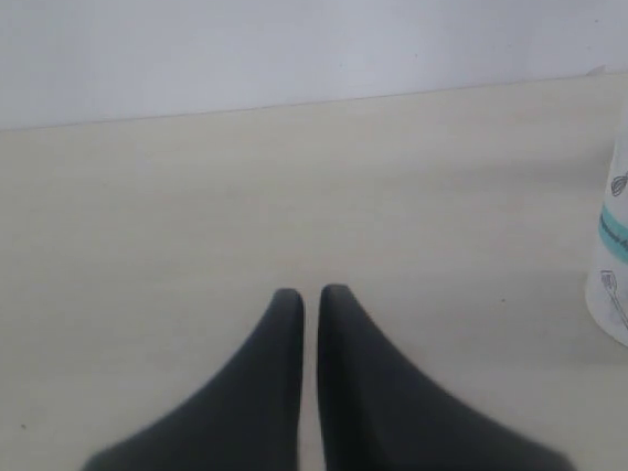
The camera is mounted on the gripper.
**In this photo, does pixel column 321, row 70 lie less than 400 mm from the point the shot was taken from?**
no

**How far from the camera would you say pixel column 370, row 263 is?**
Roughly 408 mm.

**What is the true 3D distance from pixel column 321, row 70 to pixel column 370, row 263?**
Somewhere around 308 mm.

